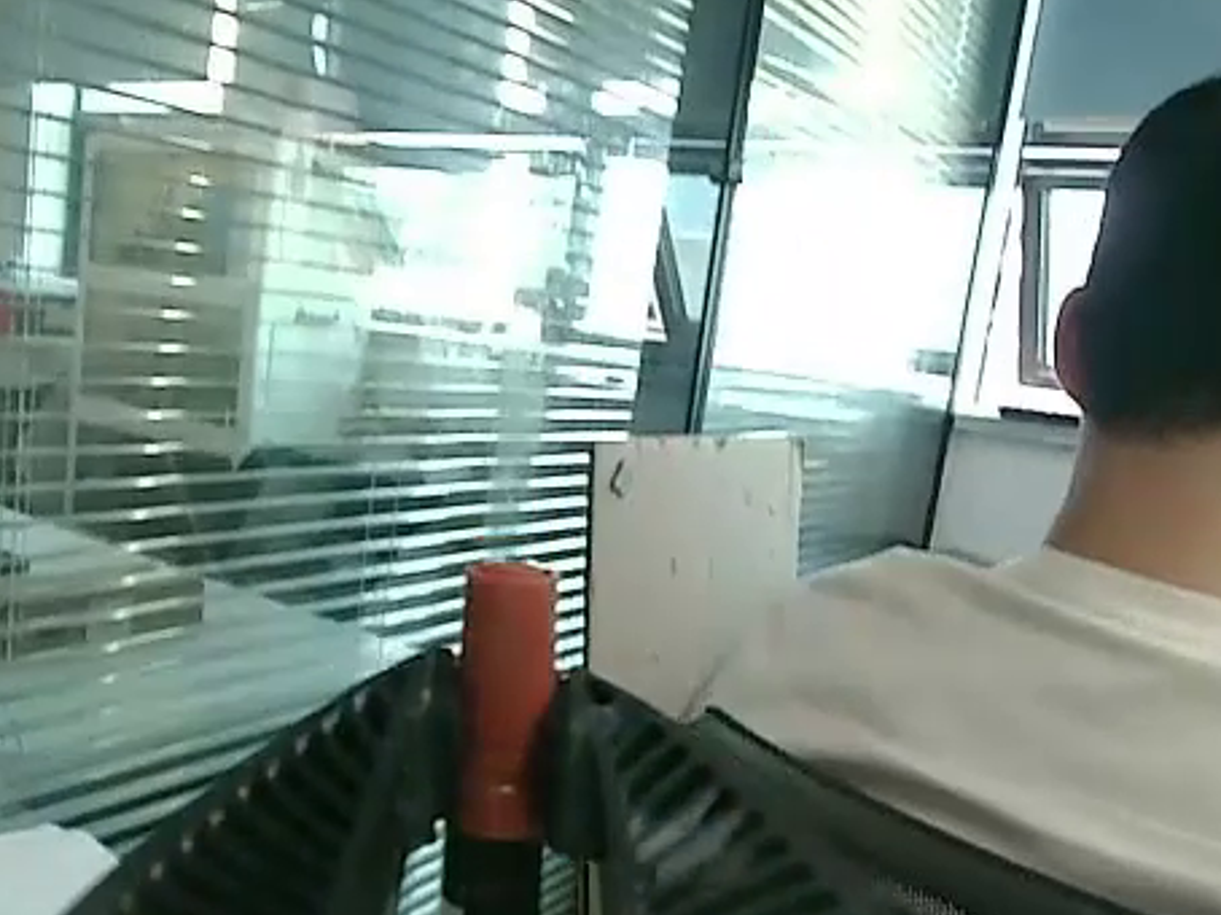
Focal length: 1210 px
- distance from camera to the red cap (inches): 5.1
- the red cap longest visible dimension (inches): 1.2
